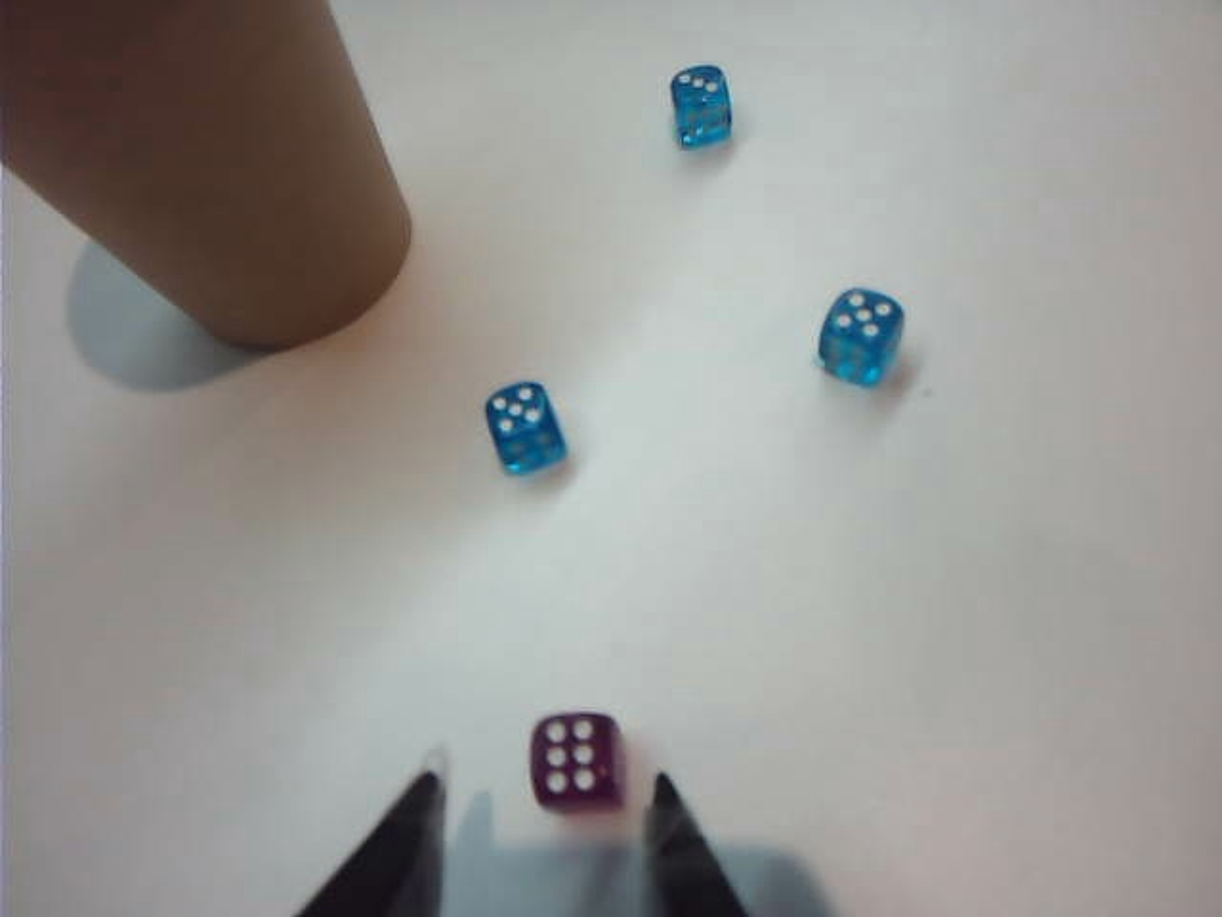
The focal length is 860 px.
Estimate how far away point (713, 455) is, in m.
0.15
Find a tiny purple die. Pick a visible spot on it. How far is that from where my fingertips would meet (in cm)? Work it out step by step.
Where the fingertips would meet: pixel (542, 808), depth ~ 9.5 cm
Tiny purple die: pixel (575, 763), depth ~ 12.1 cm
Forward = object depth - fingertip depth = 12.1 - 9.5 = 2.6 cm
Right of the fingertips ~ 0.2 cm
Down from the fingertips ~ 0.4 cm
Distance = sqrt(forward**2 + right**2 + down**2) = sqrt(2.6**2 + 0.2**2 + 0.4**2) = 2.6 cm
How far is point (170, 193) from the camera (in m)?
0.14
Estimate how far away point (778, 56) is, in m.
0.20
